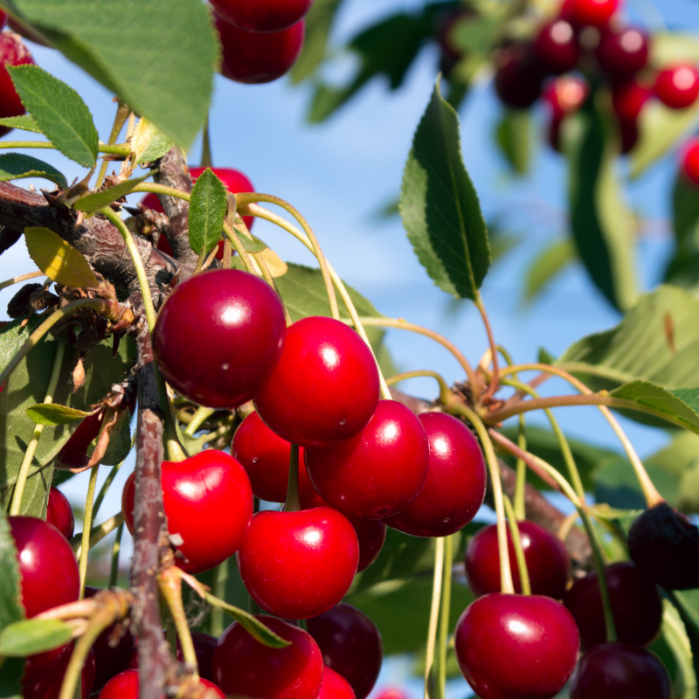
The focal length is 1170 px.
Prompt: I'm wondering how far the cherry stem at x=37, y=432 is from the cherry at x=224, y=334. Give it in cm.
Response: 4.8

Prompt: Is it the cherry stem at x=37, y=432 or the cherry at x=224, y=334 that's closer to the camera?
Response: cherry

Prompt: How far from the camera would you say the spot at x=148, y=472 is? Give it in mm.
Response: 160

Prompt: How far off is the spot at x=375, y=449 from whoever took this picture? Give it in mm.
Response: 179

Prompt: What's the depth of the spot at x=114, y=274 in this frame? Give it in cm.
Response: 20.6

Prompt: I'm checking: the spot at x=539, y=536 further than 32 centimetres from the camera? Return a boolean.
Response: False

